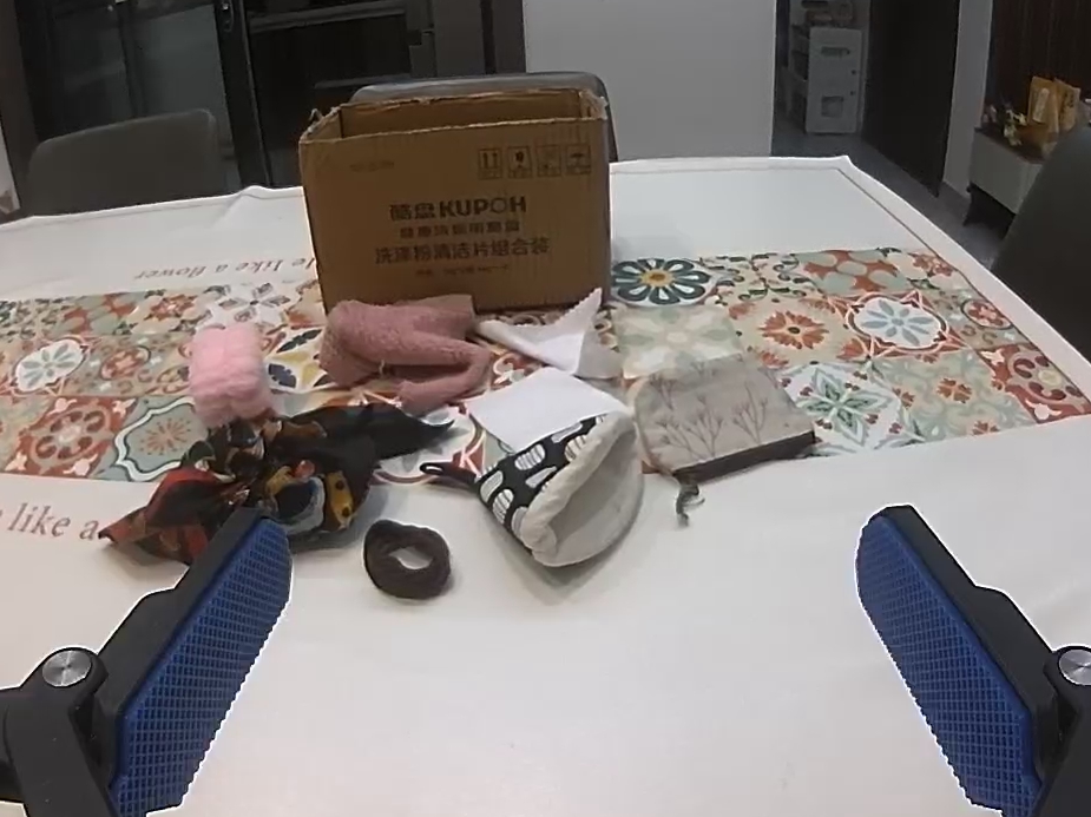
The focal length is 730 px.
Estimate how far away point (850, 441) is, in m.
0.420
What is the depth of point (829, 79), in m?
3.567
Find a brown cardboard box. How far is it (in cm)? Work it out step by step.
Location: (459, 192)
Edge pixels: (307, 214), (608, 193)
Size in pixels = √((608 - 307)² + (214 - 193)²) = 302 px
Actual size ≈ 22.8 cm
Distance = focal length × actual size / size in pixels = 730 × 22.8 / 302 = 55.1 cm
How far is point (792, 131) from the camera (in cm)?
369.0
